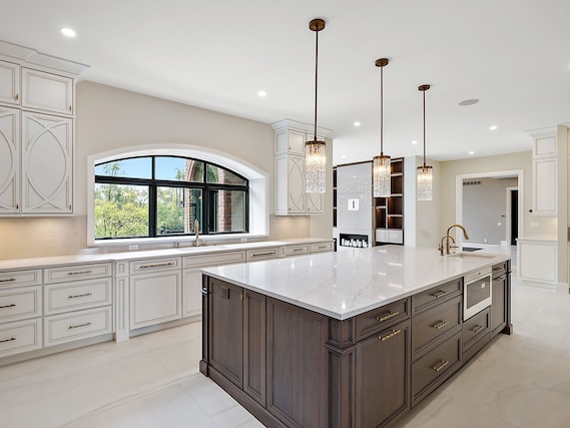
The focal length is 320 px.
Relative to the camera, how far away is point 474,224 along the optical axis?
11.6 meters

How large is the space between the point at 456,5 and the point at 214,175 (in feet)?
12.0

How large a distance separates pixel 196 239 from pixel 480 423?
354cm

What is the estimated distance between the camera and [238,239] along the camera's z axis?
493 centimetres

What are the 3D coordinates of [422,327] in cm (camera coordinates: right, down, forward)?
(92, 76, 215)

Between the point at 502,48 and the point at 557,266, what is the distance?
14.0ft

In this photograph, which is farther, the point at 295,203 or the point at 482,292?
the point at 295,203

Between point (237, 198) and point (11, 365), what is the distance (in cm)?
337

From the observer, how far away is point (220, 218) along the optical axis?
16.5 ft

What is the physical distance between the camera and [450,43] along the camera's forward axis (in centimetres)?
278

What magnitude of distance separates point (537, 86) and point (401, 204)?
4913 mm

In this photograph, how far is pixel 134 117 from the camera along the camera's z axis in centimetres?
390

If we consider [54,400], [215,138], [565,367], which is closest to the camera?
[54,400]

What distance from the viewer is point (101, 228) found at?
153 inches

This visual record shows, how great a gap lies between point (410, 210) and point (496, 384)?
5946 millimetres

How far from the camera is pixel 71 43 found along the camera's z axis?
9.16 feet

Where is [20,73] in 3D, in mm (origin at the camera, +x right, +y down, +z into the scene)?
(-2451, -1299, 2952)

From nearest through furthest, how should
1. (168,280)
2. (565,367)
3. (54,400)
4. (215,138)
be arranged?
(54,400) → (565,367) → (168,280) → (215,138)

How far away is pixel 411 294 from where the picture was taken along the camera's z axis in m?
1.96

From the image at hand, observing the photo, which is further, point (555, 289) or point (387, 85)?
point (555, 289)

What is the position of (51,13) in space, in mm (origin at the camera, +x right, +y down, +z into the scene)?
(-1738, -1491, 2373)

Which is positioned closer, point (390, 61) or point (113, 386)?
point (113, 386)

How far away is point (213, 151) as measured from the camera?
180 inches
